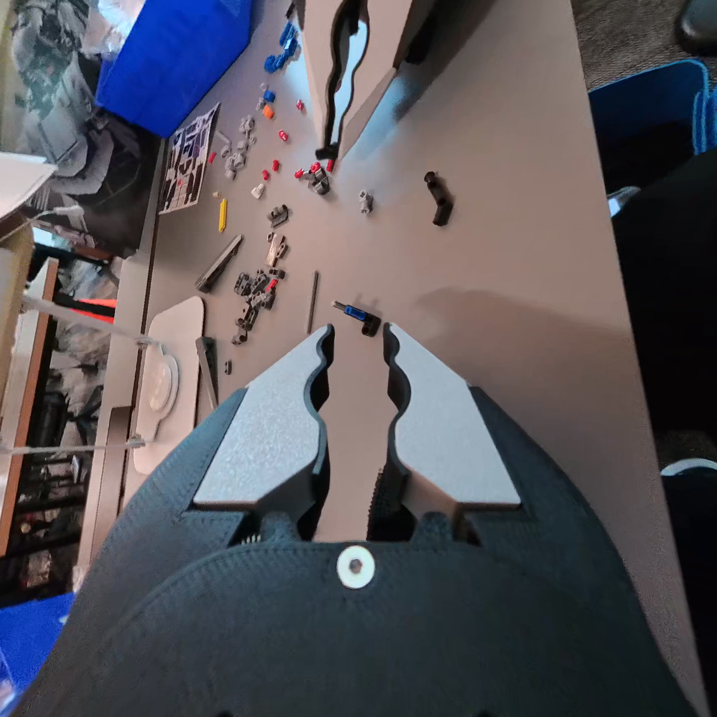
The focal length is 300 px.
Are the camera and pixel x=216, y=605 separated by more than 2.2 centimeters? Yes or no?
yes
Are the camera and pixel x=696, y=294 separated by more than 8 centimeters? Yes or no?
yes
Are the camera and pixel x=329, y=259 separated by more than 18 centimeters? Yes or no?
yes
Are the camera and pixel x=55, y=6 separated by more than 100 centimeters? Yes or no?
no
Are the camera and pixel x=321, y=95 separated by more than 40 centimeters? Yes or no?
no
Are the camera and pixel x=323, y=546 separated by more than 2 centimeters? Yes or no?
yes
